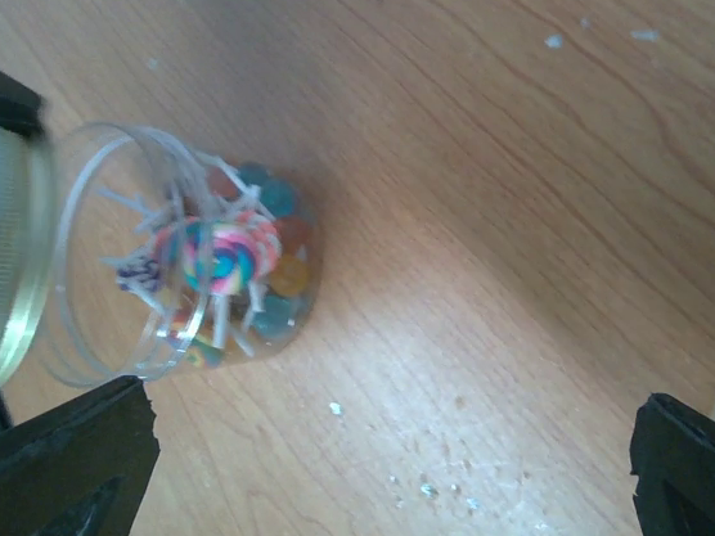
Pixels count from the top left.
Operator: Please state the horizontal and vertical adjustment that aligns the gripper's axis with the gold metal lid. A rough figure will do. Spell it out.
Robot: Nine centimetres left; three centimetres up.
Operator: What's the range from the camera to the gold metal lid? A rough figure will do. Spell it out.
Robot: Twelve centimetres.
